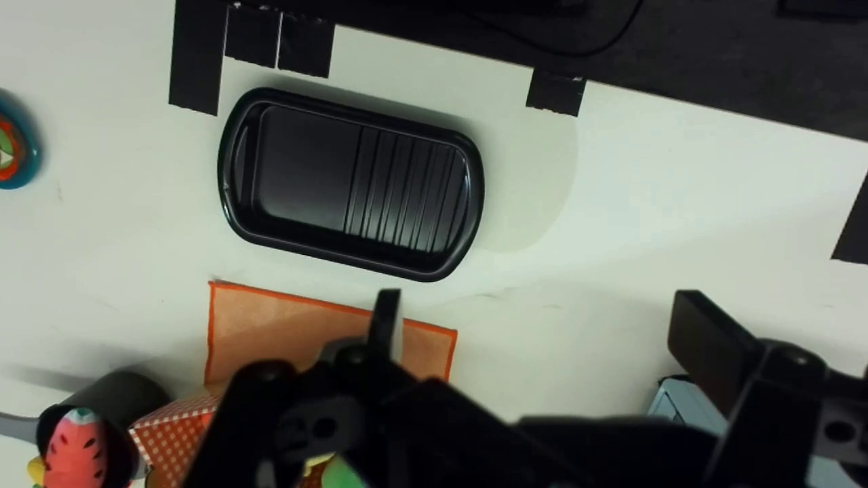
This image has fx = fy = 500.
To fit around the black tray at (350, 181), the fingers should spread 15.1 cm.
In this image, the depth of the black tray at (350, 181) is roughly 49.9 cm.
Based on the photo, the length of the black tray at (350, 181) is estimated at 25.5 cm.
